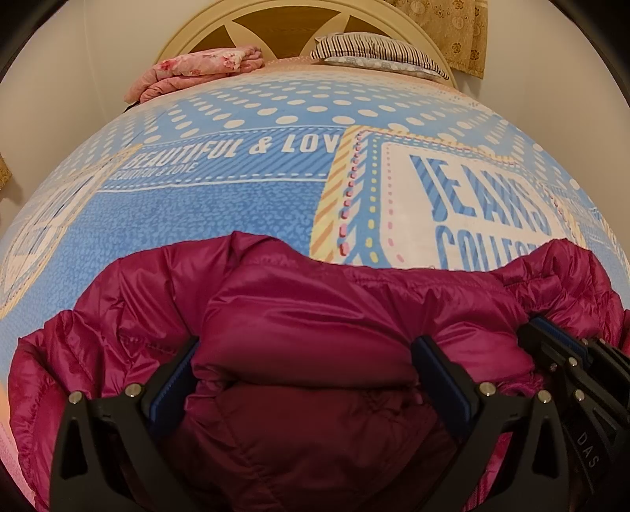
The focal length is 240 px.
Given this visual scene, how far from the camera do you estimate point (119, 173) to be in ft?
0.721

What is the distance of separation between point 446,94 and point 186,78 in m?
0.878

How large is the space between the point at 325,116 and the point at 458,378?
318mm

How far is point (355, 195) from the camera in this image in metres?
0.168

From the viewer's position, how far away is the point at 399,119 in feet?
0.926

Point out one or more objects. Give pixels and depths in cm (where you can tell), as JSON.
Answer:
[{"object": "blue dotted cover", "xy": [236, 196], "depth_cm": 17.1}, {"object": "folded pink floral blanket", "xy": [196, 71]}, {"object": "magenta puffer jacket", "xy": [315, 315], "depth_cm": 8.9}, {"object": "striped pillow", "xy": [377, 51]}]

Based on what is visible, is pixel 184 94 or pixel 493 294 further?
pixel 184 94

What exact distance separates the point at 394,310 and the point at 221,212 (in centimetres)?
13.0

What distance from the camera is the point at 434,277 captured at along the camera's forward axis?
0.106 meters

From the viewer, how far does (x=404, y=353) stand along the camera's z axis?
0.092 meters

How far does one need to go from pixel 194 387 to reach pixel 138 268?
57 millimetres

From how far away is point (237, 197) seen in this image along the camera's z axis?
17.0 cm

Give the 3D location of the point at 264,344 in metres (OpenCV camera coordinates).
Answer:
(-0.015, 0.027, 0.081)

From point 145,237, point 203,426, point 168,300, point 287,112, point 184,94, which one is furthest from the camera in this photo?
point 184,94

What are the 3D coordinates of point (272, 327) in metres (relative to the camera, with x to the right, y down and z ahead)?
(-0.013, 0.021, 0.084)

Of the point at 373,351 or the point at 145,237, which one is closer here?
the point at 373,351

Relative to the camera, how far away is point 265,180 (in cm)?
18.2

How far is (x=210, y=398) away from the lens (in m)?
0.079
